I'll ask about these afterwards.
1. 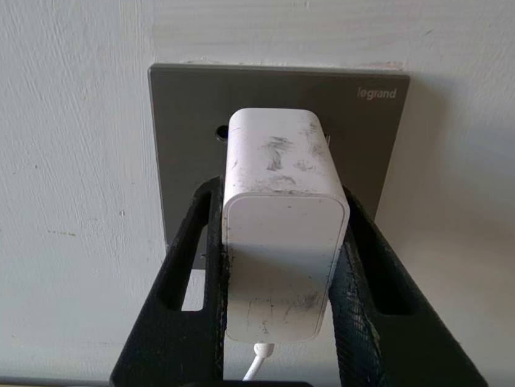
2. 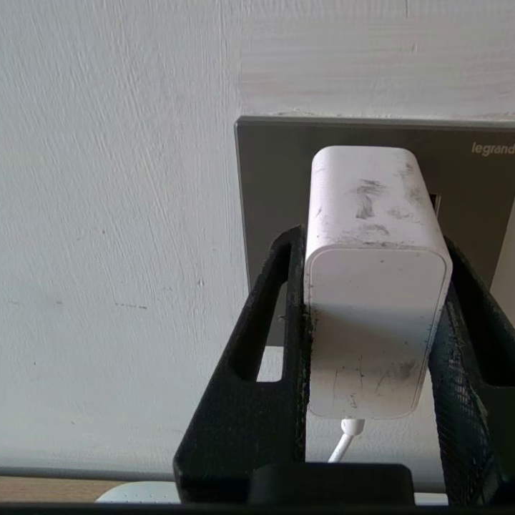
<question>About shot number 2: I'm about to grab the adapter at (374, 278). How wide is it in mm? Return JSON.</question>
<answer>{"answer_mm": 30}</answer>
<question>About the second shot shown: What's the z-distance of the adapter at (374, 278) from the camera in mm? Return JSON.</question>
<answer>{"answer_mm": 96}</answer>
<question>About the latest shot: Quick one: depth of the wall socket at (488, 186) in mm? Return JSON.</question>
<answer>{"answer_mm": 151}</answer>
